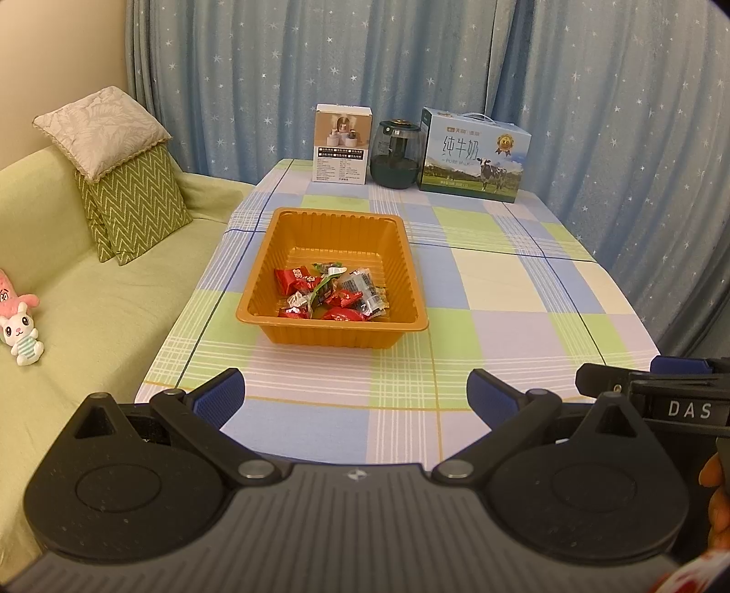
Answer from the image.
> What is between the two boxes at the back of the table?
A dark glass jug
> How far back from the lens is the blue milk carton box near x=475, y=155 in centimeters? Return JSON.
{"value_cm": 77.6}
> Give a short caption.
Gripper facing a basket of snacks
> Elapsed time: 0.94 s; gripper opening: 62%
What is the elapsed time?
The elapsed time is 0.94 s.
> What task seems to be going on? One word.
Picking
> How far from the camera would you say the green sofa near x=69, y=297 is in centimeters? Return JSON.
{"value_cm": 85.7}
